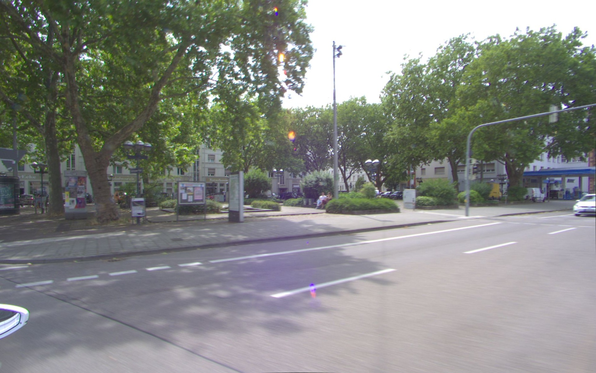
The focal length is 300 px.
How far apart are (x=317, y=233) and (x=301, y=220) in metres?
4.35

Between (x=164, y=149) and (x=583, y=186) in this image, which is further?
(x=583, y=186)

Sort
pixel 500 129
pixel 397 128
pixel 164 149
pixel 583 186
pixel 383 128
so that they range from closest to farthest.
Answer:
pixel 164 149 → pixel 500 129 → pixel 397 128 → pixel 383 128 → pixel 583 186

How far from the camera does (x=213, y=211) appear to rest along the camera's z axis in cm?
2020

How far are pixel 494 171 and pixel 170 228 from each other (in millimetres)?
61445

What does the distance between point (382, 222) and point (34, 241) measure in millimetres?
14055

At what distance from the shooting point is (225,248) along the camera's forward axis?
9.27 m

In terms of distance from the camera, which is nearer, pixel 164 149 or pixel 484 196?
pixel 164 149

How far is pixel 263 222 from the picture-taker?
49.4 feet

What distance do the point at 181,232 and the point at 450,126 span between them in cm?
3383

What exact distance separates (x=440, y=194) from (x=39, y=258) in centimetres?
2574

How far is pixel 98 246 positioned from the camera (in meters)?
8.93

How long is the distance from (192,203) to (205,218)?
174cm

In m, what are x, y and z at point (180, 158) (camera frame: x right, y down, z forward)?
(-9.54, -2.61, 24.65)

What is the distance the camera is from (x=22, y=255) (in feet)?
25.3

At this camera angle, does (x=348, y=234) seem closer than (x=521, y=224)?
Yes

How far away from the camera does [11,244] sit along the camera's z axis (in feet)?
31.9

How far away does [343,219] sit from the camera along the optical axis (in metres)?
16.6

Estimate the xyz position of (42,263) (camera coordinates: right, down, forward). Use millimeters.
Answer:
(-6023, 1617, 7174)

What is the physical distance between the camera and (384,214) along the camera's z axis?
20353 mm

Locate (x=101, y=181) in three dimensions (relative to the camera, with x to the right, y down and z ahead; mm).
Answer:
(-9929, -491, 15343)

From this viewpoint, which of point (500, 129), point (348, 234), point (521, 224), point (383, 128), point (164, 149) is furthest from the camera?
point (383, 128)

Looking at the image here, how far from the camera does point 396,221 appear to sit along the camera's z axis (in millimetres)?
16179
